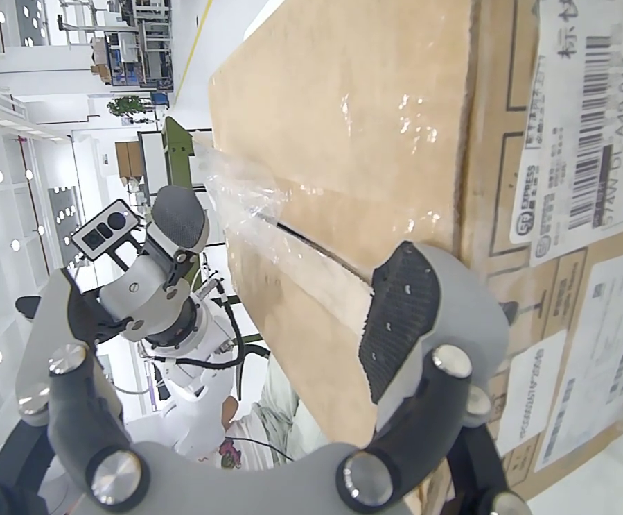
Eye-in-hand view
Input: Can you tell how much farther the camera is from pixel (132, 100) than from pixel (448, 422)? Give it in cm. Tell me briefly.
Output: Around 532 cm deeper.
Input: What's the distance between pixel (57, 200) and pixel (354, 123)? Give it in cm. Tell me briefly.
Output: ~805 cm
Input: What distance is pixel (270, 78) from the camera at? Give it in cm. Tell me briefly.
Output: About 18 cm from the camera.
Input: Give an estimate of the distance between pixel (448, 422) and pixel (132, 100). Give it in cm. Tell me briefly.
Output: About 685 cm.
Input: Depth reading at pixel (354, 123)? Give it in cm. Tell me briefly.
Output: 12 cm from the camera.
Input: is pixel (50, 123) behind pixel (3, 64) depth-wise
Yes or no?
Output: Yes.
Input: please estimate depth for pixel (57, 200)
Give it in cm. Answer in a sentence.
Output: Its depth is about 606 cm.
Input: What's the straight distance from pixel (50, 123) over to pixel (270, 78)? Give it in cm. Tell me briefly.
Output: Roughly 809 cm in a straight line.
